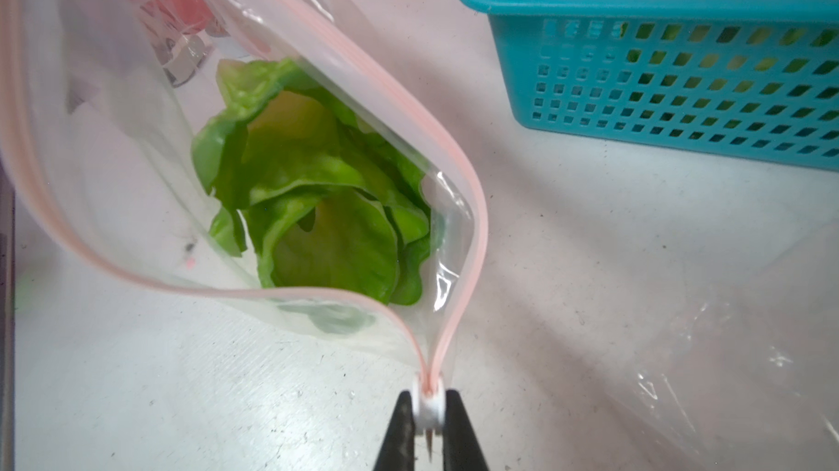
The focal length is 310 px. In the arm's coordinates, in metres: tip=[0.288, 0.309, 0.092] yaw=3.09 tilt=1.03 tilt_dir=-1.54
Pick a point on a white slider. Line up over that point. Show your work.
White slider: pixel (427, 403)
Going straight down, the gripper lands at: (427, 408)
Error right in the image ≈ 0.001 m
Error up in the image ≈ 0.000 m
Image right, in the arm's axes = (cos(yaw), sin(yaw)) = (cos(3.09), sin(3.09)) = (-0.999, 0.052)
Image up, in the arm's axes = (-sin(yaw), cos(yaw)) = (-0.052, -0.999)
Move = error right × image right + error up × image up = 0.001 × (-0.999, 0.052) + 0.000 × (-0.052, -0.999) = (-0.001, 0.000) m
Goal = tip + move = (0.288, 0.309) + (-0.001, 0.000) = (0.287, 0.309) m
Length of the move = √((-0.001)² + 0.000²) = 0.001 m
Lined up already (within 0.02 m)? 0.001 < 0.02, so yes
